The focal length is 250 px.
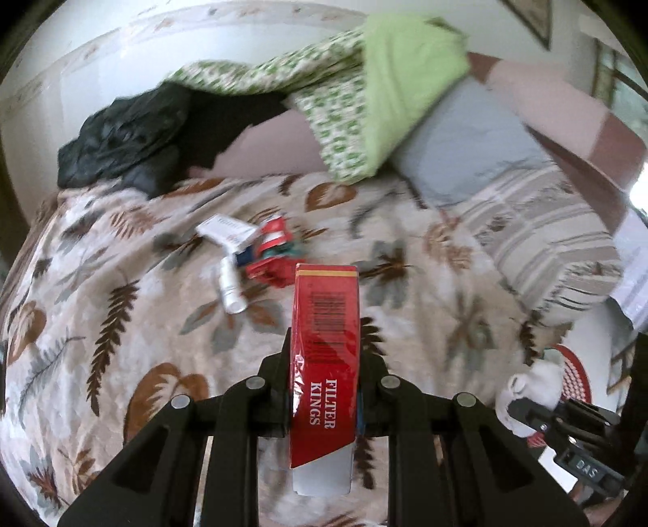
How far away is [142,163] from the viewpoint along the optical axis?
0.439m

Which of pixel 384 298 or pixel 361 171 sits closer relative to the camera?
pixel 384 298

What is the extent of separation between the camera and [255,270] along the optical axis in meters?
0.345

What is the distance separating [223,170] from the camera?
1.939ft

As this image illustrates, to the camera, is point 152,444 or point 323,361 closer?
point 152,444

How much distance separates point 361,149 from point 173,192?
47.2cm

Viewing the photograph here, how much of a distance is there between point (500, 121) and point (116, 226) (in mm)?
940

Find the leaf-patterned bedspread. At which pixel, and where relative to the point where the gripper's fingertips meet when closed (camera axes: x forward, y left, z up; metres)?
(121, 324), offset (0.137, 0.292, -0.044)

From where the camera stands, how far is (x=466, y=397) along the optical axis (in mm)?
63

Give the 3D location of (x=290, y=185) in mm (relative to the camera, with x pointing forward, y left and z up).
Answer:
(598, 81, 214)

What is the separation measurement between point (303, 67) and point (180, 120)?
341mm

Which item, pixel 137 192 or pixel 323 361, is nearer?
pixel 323 361

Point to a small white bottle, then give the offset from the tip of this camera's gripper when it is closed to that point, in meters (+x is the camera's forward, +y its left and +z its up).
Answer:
(231,290), offset (0.190, 0.124, 0.008)

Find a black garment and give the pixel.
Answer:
[117,142]

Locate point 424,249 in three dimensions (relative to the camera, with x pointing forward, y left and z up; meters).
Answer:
(0.468, -0.202, 0.042)

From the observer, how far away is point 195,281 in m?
0.350

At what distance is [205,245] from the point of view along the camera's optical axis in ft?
1.330

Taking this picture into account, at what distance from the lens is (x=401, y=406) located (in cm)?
6.2

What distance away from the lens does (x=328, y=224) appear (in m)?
0.491

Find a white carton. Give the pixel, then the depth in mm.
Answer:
(227,231), 367 mm
